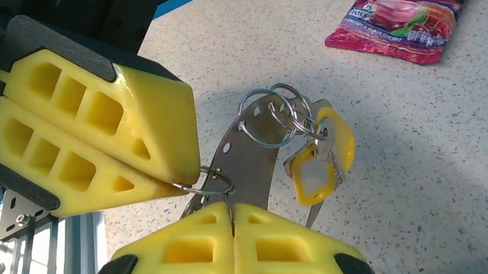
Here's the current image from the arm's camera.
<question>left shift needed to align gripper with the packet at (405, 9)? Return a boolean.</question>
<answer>false</answer>
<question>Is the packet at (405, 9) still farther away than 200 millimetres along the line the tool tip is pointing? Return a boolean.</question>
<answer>true</answer>
